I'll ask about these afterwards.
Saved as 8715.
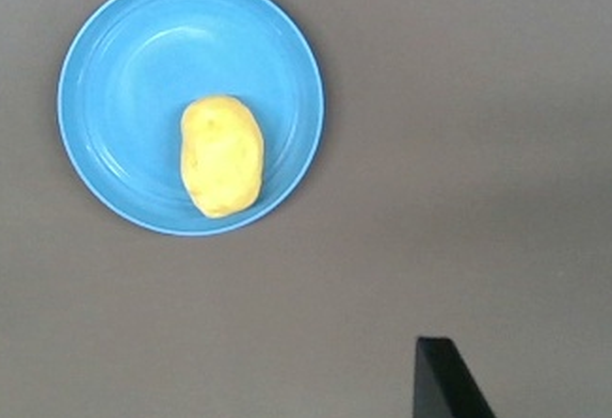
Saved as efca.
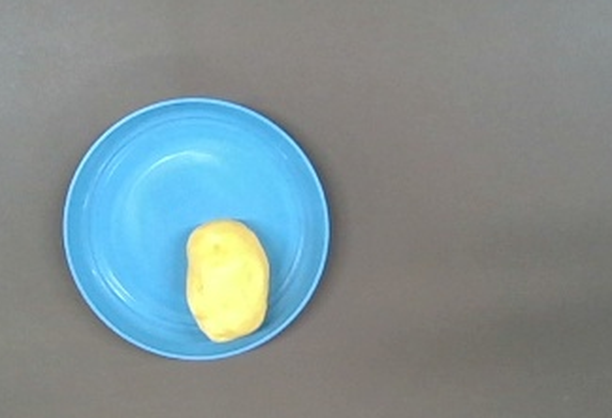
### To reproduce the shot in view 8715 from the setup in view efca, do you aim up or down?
down

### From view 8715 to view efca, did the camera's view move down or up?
up

